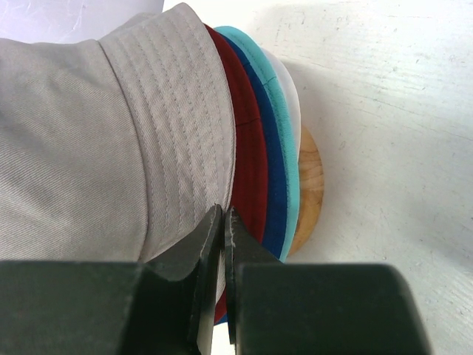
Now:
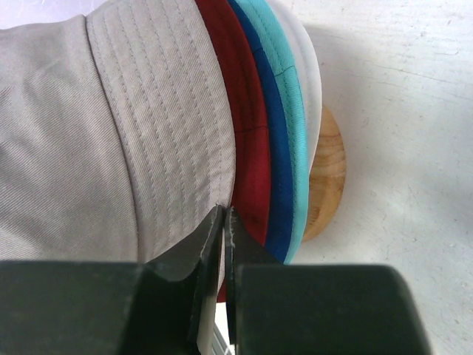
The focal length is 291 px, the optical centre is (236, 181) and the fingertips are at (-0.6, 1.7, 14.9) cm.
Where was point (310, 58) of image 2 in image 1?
[287, 75]
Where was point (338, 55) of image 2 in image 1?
[319, 81]
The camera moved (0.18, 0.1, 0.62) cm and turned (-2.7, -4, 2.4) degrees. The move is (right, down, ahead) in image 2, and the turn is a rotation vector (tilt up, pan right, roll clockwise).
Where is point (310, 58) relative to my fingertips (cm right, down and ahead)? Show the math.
Same point in image 1: (287, 75)
Lens distortion: small
Corrected for the turn = (287, 75) rotated by (2.7, 4, -2.4) degrees = (304, 55)
Shift in x = 304 − 310 = -6 px, too small to triangulate
Depth ≈ 15.4 cm
Right of the camera = (x − centre x) × depth / focal length = (310 − 236) × 15.4 / 291 = 3.9 cm
Down from the camera = (y − centre y) × depth / focal length = (58 − 181) × 15.4 / 291 = -6.5 cm
Offset = (right, down, depth) − fingertips = (3.9, -6.5, 15.4) − (-0.6, 1.7, 14.9) = (4.5, -8.2, 0.5) cm
Is that point where the fingertips would close? no
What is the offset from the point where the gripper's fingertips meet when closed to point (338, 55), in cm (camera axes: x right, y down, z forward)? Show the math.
Same point in image 1: (319, 81)
Lens distortion: small
Corrected for the turn = (319, 81) rotated by (2.7, 4, -2.4) degrees = (338, 59)
Shift in y = 59 − 55 = 4 px, too small to triangulate
Depth ≈ 23.6 cm
Right of the camera ≈ 8.4 cm
Down from the camera ≈ -10.4 cm
Offset = (right, down, depth) − fingertips = (8.4, -10.4, 23.6) − (-0.6, 1.7, 14.9) = (9.0, -12.1, 8.7) cm
Is that point where the fingertips would close? no
